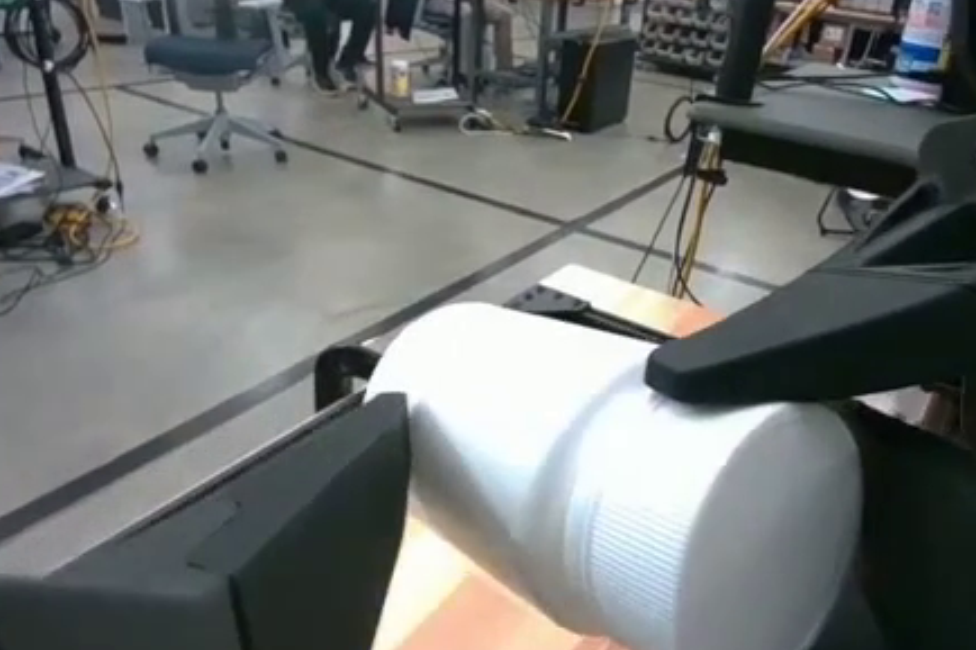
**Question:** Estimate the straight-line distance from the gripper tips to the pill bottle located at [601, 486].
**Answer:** 0.028 m

